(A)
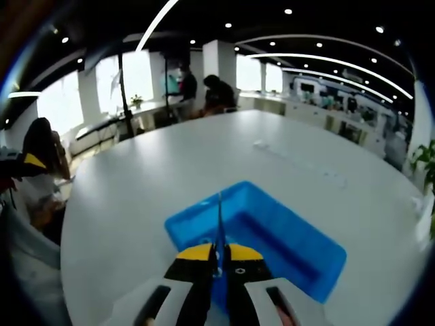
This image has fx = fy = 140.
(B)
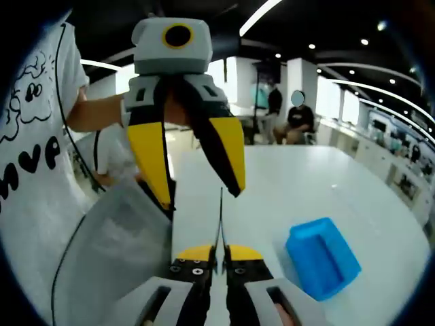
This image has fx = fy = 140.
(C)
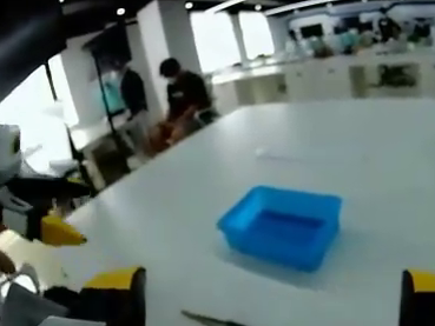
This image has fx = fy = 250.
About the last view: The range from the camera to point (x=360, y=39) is 386 centimeters.
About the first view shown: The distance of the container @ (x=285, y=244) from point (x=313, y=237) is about 4 centimeters.
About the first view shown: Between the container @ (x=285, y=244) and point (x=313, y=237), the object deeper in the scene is the container @ (x=285, y=244).
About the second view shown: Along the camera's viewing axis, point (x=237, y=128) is 10 centimeters out.
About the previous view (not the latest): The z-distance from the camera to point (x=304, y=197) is 41 centimeters.
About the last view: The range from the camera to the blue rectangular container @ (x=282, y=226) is 42 centimeters.
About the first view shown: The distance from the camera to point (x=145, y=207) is 23 centimeters.
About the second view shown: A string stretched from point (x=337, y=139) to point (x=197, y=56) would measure 337 centimeters.
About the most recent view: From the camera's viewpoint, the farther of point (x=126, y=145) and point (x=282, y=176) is point (x=126, y=145).
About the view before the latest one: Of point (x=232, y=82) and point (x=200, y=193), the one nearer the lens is point (x=200, y=193).
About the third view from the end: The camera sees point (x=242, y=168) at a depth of 33 centimeters.
